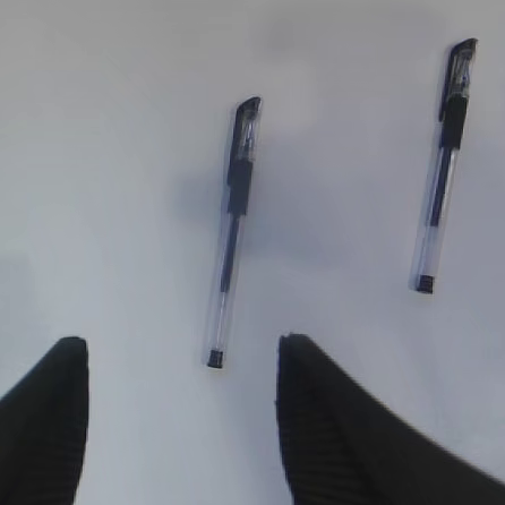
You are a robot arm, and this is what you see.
Move the jaws to point at the pen at (455, 99): how far each way? Round it.
Answer:
6 inches to the right, 1 inch up
How deep is the pen at (455, 99) relative to the fingertips, in the gripper's pointing direction? Round it.
Answer:
Around 9 inches
